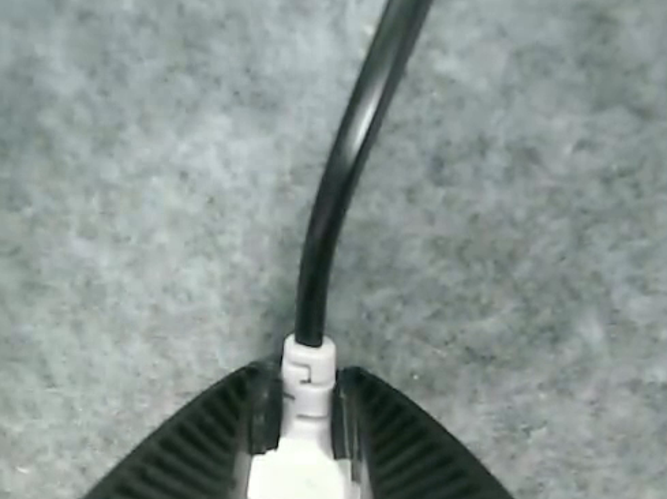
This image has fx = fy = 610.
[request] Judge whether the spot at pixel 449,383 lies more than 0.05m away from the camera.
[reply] Yes
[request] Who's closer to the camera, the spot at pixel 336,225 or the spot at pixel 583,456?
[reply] The spot at pixel 336,225
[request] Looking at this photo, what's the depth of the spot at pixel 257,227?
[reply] 0.110m
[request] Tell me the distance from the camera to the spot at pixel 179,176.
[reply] 0.107m
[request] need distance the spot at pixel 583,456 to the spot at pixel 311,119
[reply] 0.088m
